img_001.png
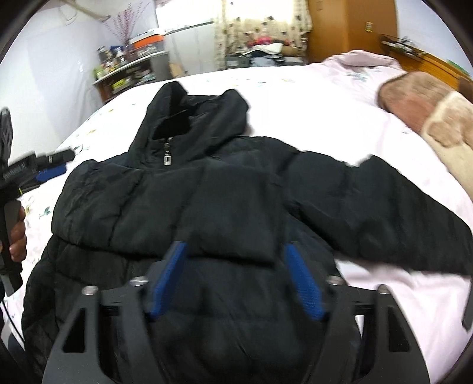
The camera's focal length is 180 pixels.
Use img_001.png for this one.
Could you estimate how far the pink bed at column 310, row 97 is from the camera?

0.483 meters.

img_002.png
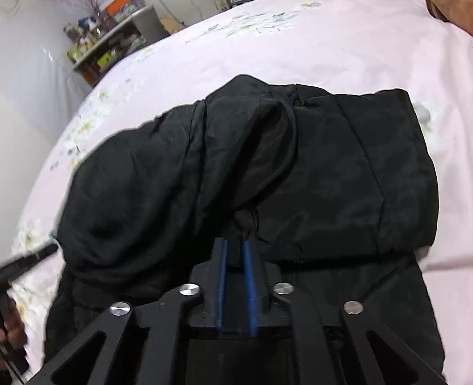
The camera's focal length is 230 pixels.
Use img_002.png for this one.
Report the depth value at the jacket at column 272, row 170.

0.163 meters.

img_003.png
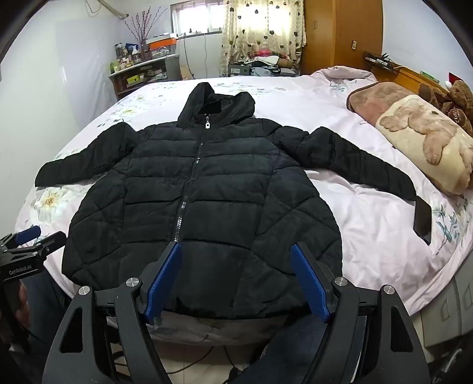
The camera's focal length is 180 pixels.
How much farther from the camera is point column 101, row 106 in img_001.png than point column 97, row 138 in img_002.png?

0.760 meters.

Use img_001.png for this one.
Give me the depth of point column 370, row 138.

0.317 meters.

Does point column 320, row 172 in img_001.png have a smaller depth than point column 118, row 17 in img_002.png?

Yes.

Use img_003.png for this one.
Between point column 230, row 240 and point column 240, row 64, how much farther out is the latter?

1.316 meters.

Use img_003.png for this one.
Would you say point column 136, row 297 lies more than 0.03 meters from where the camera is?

Yes.

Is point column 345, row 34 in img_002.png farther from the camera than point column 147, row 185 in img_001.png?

Yes.

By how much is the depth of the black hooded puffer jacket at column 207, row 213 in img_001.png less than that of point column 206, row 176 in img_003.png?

0.165 meters.

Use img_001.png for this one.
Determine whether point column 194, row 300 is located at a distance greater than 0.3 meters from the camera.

No.

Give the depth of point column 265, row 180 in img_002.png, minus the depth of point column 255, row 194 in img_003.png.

-0.158 meters.

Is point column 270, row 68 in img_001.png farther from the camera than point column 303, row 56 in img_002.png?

Yes.

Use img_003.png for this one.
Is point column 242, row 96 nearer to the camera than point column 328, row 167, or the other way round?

Point column 328, row 167.

